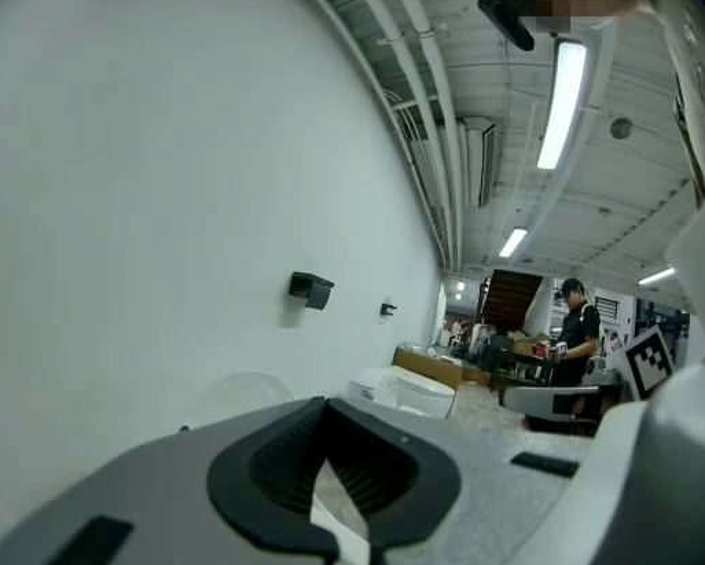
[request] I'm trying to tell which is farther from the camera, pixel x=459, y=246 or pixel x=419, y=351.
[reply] Pixel x=459, y=246
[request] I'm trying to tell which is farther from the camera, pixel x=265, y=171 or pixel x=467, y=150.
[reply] Pixel x=467, y=150
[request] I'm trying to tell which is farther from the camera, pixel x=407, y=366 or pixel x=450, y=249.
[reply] Pixel x=450, y=249
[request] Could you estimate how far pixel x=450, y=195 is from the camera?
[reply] 2.37 m
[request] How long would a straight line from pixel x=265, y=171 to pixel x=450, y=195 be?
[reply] 2.36 m
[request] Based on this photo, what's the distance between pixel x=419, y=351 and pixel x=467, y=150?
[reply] 2.21 m
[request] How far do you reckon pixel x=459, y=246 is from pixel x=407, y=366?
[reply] 2.42 m
